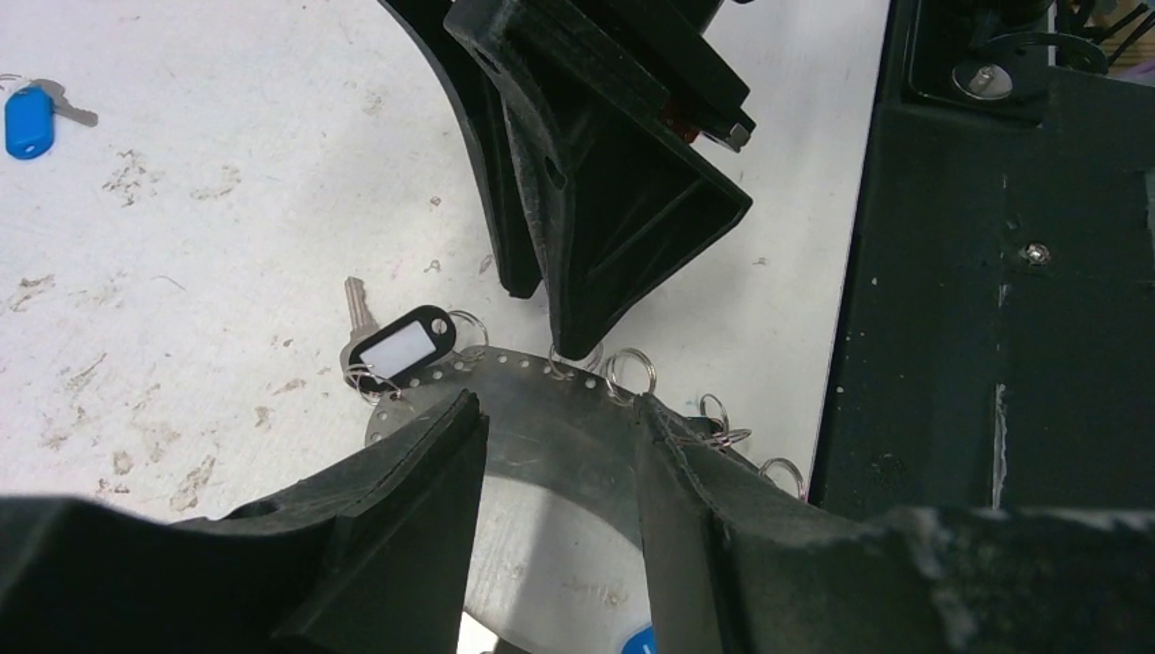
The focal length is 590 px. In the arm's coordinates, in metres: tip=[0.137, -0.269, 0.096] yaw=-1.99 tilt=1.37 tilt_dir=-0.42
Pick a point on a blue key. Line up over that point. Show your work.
Blue key: at (30, 135)
Where the gripper would land: (562, 483)
Error right in the image ≈ -0.279 m
Error up in the image ≈ 0.176 m
Image right, in the arm's axes = (cos(yaw), sin(yaw)) = (cos(-1.99), sin(-1.99)) = (-0.407, -0.913)
Image up, in the arm's axes = (-sin(yaw), cos(yaw)) = (0.913, -0.407)
Move = error right · image right + error up · image up = -0.279 · (-0.407, -0.913) + 0.176 · (0.913, -0.407) = (0.274, 0.183) m
Target = tip + move = (0.137, -0.269) + (0.274, 0.183) = (0.411, -0.086) m
Distance to move = √(0.274² + 0.183²) = 0.329 m
Lined up to begin with (within 0.02 m)? 0.329 ≥ 0.02, so no
